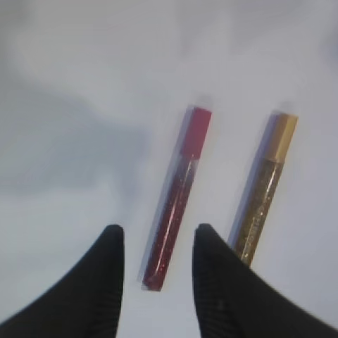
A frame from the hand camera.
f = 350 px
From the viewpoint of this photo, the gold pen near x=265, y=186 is 0.224 meters away.
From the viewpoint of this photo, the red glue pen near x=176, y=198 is 0.226 meters away.
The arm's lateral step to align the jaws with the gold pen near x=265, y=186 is 0.069 meters right.
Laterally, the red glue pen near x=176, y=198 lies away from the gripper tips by 0.013 meters right.
